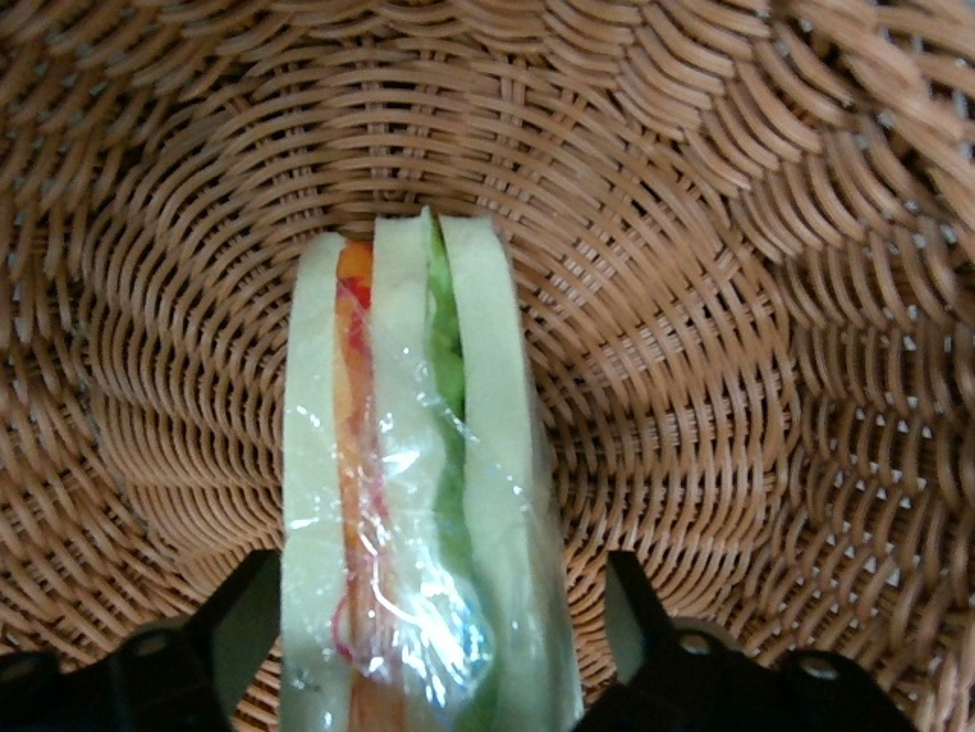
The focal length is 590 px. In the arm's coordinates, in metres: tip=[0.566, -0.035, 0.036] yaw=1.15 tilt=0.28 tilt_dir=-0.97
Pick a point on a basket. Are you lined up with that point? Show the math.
Basket: at (733, 305)
Going straight down, the gripper lands at: (462, 515)
Offset right in the picture ≈ 0.070 m
Offset up in the picture ≈ 0.070 m
Picture right, in the arm's axes = (cos(yaw), sin(yaw)) = (cos(1.15), sin(1.15)) = (0.408, 0.913)
Picture up, in the arm's axes = (-sin(yaw), cos(yaw)) = (-0.913, 0.408)
Move = offset right · picture right + offset up · picture up = 0.070 · (0.408, 0.913) + 0.070 · (-0.913, 0.408) = (-0.035, 0.092) m
Target = tip + move = (0.566, -0.035) + (-0.035, 0.092) = (0.531, 0.057) m
Distance to move = √((-0.035)² + 0.092²) = 0.098 m
Lined up (within 0.02 m)? 0.098 ≥ 0.02, so no
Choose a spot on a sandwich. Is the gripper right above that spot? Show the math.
Sandwich: at (419, 487)
Going straight down, the gripper lands at: (462, 515)
Offset right in the picture ≈ 0.005 m (as if seen from straight overhead; perspective puts the point's pixel left of the landing spot)
Offset up in the picture ≈ 0.050 m
Picture right, in the arm's axes = (cos(yaw), sin(yaw)) = (cos(1.15), sin(1.15)) = (0.408, 0.913)
Picture up, in the arm's axes = (-sin(yaw), cos(yaw)) = (-0.913, 0.408)
Move = offset right · picture right + offset up · picture up = 0.005 · (0.408, 0.913) + 0.050 · (-0.913, 0.408) = (-0.044, 0.025) m
Target = tip + move = (0.566, -0.035) + (-0.044, 0.025) = (0.522, -0.010) m
Distance to move = √((-0.044)² + 0.025²) = 0.051 m
Lined up (within 0.02 m)? 0.051 ≥ 0.02, so no
